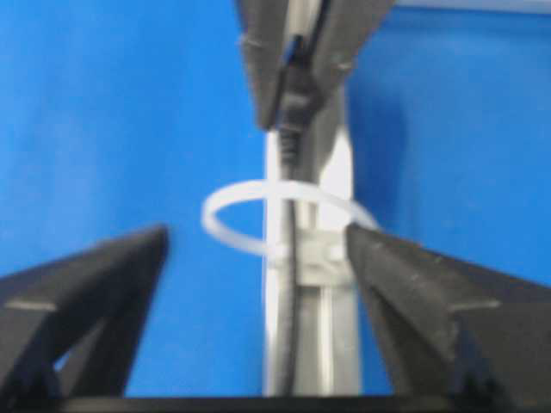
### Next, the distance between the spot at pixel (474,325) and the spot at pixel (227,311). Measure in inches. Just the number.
5.0

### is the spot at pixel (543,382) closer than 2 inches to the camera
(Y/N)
N

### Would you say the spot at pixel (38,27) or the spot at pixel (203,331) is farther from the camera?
spot at pixel (38,27)

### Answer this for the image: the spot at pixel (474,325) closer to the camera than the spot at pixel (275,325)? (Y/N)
Y

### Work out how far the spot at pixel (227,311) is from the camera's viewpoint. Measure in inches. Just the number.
8.1

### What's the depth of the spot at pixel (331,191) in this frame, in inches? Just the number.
8.0

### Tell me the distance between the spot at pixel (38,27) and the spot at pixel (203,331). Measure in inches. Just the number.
6.5

